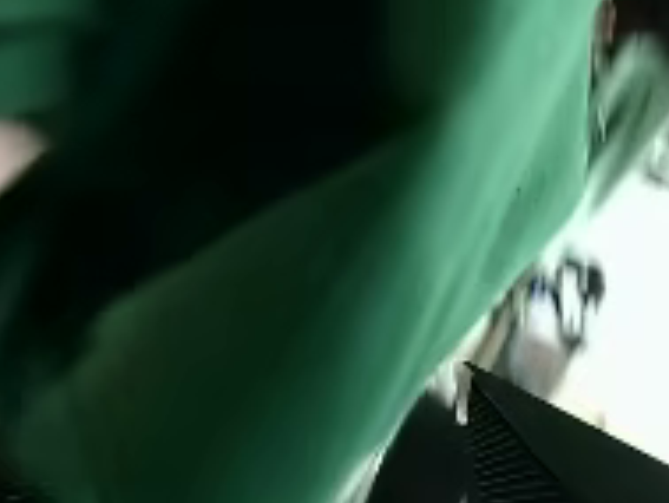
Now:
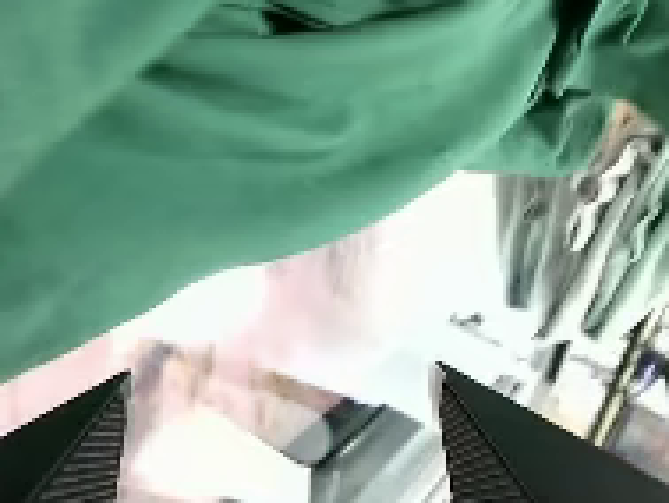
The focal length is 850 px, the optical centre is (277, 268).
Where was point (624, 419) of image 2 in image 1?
[509, 344]
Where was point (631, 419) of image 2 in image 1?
[516, 344]
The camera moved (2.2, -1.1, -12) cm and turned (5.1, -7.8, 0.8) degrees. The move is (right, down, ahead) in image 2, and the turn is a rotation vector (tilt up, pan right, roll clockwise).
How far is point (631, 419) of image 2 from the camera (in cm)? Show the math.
Match in image 1: (516, 344)
Lens distortion: small
Corrected for the turn = (516, 344) rotated by (-5.1, 7.8, -0.8) degrees = (652, 423)
Disparity in x = 652 - 631 = 21 px
Pixels from centre = 652 - 277 = 375 px
Depth = (focal length * move right - pixels from centre * move ahead) / disparity = (850 * 2.2 - 375 * (-12)) / 21 = (1870 - (-4500)) / 21 = 6370 / 21 = 303.3 cm
